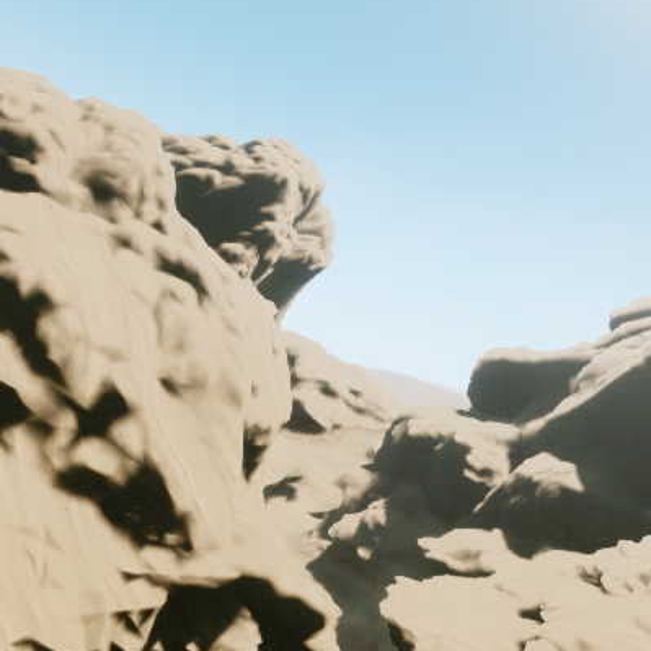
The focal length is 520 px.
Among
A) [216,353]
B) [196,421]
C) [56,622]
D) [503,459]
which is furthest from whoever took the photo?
[503,459]

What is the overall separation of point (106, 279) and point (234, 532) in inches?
573

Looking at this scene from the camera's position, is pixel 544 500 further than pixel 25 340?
Yes

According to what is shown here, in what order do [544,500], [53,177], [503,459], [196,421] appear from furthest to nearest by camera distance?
[503,459] > [544,500] > [53,177] > [196,421]

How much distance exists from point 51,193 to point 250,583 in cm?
2460

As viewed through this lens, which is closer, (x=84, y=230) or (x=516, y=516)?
(x=84, y=230)

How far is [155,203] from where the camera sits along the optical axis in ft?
118

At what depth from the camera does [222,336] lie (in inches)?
1227

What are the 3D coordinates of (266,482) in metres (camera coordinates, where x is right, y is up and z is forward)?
(-7.92, -21.78, 76.22)

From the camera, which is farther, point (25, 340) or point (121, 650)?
point (25, 340)

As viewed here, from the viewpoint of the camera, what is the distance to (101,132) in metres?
36.7

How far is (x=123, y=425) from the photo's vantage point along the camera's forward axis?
82.3 feet

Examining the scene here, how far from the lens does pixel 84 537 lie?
72.0 ft

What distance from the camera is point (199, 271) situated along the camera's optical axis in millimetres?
33118

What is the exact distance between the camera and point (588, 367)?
231ft

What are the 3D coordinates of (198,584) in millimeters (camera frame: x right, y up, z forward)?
(-5094, -10533, 22711)

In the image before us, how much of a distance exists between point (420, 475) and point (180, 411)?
2075 inches

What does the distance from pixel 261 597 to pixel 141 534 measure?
5.80 m

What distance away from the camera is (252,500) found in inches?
1315

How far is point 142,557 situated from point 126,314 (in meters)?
11.6

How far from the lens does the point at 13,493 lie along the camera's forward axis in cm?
2144

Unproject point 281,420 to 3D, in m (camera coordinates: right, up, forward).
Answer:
(-2.83, -6.30, 36.33)

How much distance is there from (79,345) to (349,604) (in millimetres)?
46200
